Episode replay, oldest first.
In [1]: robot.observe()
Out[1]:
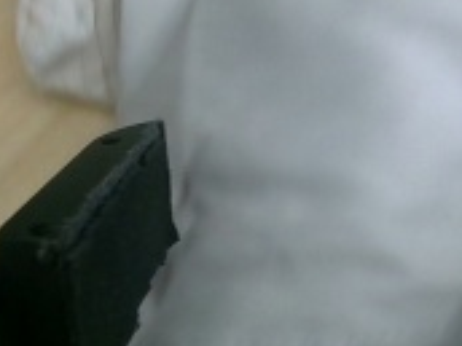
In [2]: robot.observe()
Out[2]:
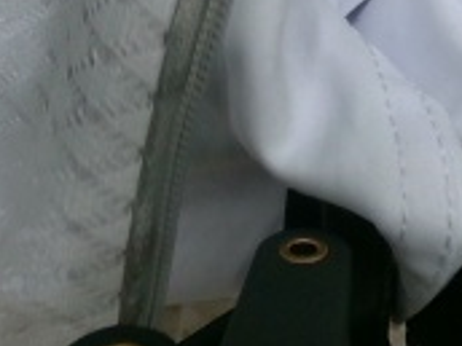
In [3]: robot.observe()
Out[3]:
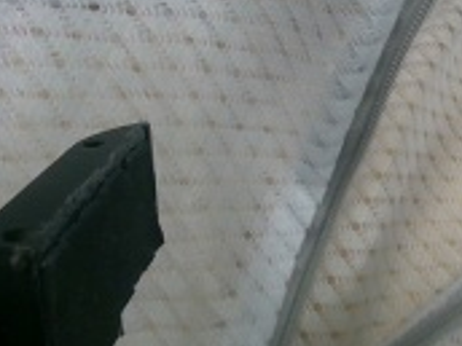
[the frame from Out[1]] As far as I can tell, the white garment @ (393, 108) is 8.6 cm from the camera.
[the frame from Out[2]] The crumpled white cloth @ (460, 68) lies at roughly 8.9 cm from the camera.
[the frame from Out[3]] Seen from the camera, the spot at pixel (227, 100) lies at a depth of 17.1 cm.
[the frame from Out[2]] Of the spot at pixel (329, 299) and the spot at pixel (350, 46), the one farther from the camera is the spot at pixel (350, 46).
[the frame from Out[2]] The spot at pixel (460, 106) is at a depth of 9.0 cm.
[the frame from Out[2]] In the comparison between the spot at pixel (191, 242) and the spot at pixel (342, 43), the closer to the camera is the spot at pixel (342, 43).
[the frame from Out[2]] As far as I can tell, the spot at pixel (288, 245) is 7.1 cm from the camera.
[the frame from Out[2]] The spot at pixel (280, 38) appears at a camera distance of 8.0 cm.
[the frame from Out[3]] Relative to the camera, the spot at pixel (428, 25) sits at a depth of 17.8 cm.
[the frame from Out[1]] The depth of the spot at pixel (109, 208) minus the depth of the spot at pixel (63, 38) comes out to -10.0 cm.
